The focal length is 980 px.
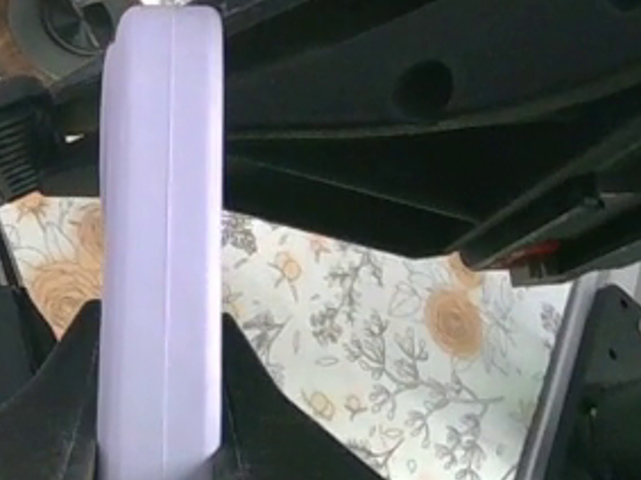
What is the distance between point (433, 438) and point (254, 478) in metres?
0.423

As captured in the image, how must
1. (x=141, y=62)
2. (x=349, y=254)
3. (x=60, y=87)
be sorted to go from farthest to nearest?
(x=349, y=254), (x=60, y=87), (x=141, y=62)

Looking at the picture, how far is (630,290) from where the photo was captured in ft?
2.105

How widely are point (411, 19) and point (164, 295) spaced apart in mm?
61

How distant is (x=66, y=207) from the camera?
42.2cm

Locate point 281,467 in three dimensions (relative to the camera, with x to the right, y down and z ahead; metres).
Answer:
(-0.004, 0.020, 0.088)

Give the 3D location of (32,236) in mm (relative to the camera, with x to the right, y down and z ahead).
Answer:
(-124, -1, 406)

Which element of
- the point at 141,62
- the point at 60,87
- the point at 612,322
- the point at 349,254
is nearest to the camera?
the point at 141,62

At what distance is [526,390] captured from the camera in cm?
55.1

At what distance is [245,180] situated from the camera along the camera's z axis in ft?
0.587

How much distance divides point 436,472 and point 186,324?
0.414m

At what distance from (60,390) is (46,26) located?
1.197 ft

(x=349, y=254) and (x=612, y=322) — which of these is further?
(x=612, y=322)

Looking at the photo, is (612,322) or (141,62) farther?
(612,322)

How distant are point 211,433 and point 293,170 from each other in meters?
0.081

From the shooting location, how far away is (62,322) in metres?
0.400

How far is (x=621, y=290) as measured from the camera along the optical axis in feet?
2.027

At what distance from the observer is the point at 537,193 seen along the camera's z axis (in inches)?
6.11

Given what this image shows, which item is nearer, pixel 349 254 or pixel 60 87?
pixel 60 87

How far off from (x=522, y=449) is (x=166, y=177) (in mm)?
463

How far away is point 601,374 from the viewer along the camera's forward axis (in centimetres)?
57.3

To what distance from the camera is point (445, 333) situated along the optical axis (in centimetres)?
53.1

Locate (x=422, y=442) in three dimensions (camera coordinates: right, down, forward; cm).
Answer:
(4.7, 9.9, 49.2)
